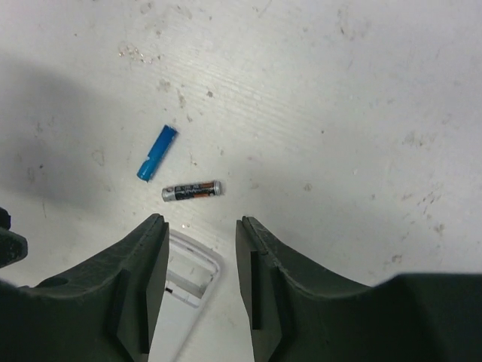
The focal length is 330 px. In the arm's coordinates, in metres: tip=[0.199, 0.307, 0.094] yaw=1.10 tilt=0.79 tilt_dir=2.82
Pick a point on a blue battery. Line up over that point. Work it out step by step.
Blue battery: pixel (169, 132)
Where the gripper would land: (220, 194)
Offset right in the image ~ -0.036 m
Offset up in the image ~ 0.044 m
Image right, in the arm's axes = (cos(yaw), sin(yaw)) = (cos(1.10), sin(1.10)) = (0.454, 0.891)
Image up, in the arm's axes = (-sin(yaw), cos(yaw)) = (-0.891, 0.454)
Move = offset right * image right + offset up * image up = -0.036 * (0.454, 0.891) + 0.044 * (-0.891, 0.454) = (-0.056, -0.012) m
Goal = tip + move = (0.199, 0.307) + (-0.056, -0.012) = (0.143, 0.295) m
Distance to move = sqrt((-0.056)**2 + (-0.012)**2) = 0.057 m
Already lined up (within 0.02 m)? 0.057 >= 0.02, so no
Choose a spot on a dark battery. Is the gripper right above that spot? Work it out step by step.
Dark battery: pixel (178, 192)
Where the gripper would land: (220, 194)
Offset right in the image ~ -0.030 m
Offset up in the image ~ 0.002 m
Image right, in the arm's axes = (cos(yaw), sin(yaw)) = (cos(1.10), sin(1.10)) = (0.454, 0.891)
Image up, in the arm's axes = (-sin(yaw), cos(yaw)) = (-0.891, 0.454)
Move = offset right * image right + offset up * image up = -0.030 * (0.454, 0.891) + 0.002 * (-0.891, 0.454) = (-0.015, -0.026) m
Goal = tip + move = (0.199, 0.307) + (-0.015, -0.026) = (0.184, 0.281) m
Distance to move = sqrt((-0.015)**2 + (-0.026)**2) = 0.030 m
Lined up (within 0.02 m)? 0.030 >= 0.02, so no
